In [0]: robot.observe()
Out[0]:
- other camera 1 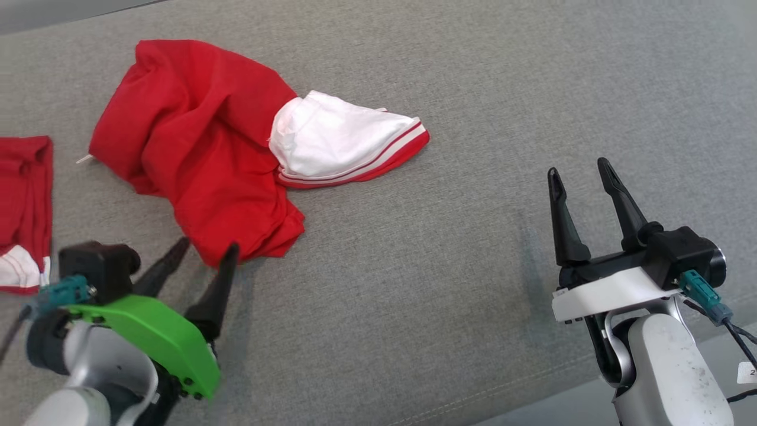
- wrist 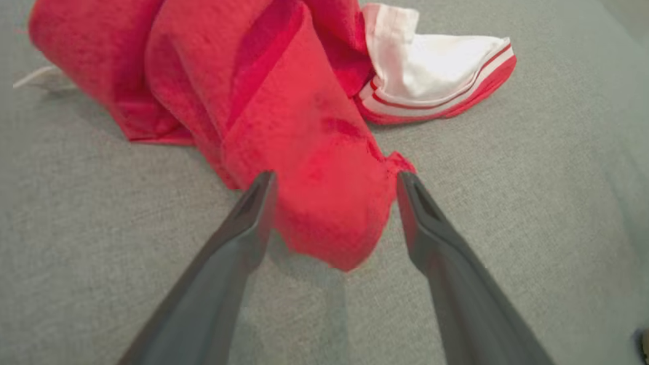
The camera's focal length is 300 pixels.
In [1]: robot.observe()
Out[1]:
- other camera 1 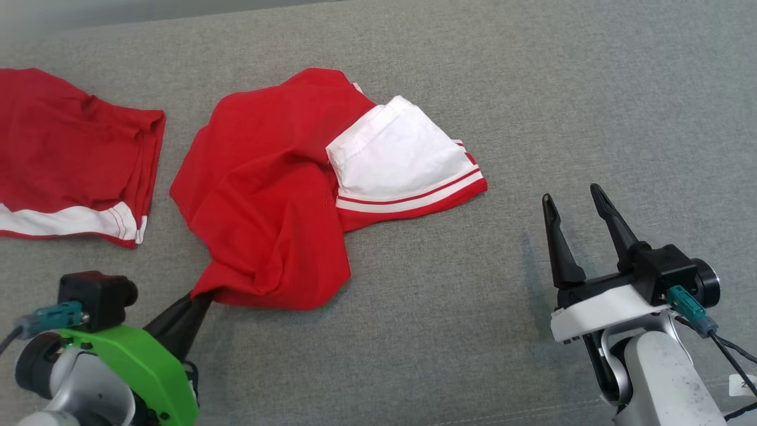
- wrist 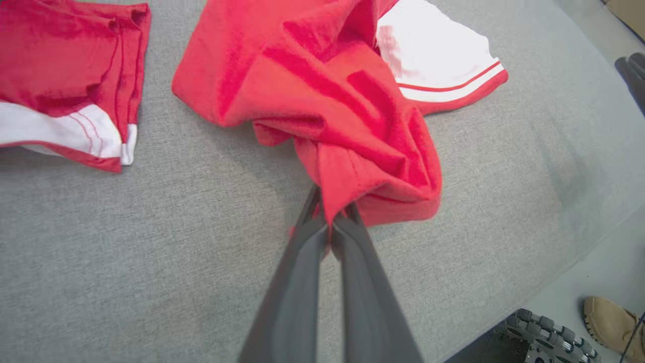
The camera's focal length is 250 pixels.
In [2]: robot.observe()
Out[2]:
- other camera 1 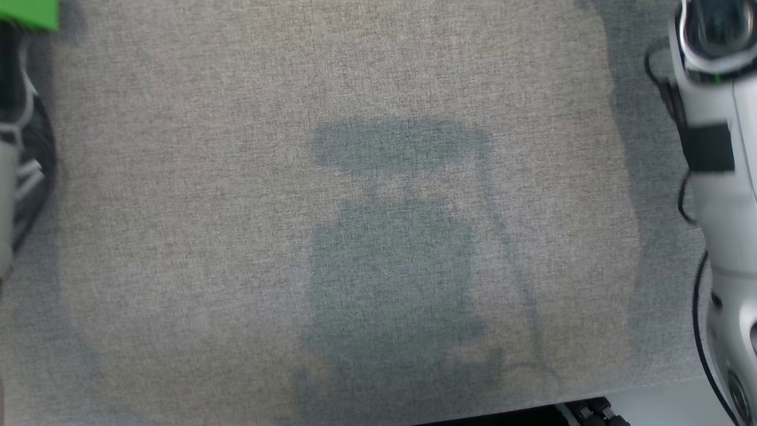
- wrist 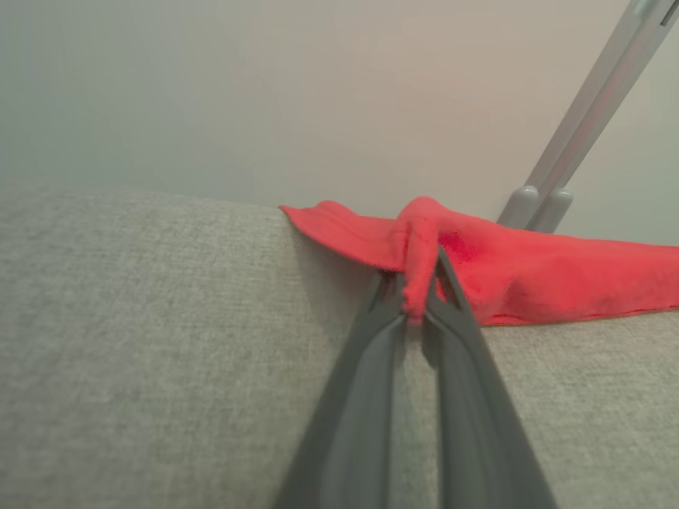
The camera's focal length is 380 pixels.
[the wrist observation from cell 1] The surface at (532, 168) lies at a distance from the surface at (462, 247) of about 6 inches.
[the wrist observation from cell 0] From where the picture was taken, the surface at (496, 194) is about 9 inches away.
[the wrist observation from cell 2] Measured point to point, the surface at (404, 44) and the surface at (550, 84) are 7 inches apart.
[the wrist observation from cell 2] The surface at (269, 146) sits 17 inches from the camera.
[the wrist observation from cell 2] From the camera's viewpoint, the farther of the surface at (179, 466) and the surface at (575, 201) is the surface at (575, 201).
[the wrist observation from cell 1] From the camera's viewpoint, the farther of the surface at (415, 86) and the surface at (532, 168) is the surface at (532, 168).
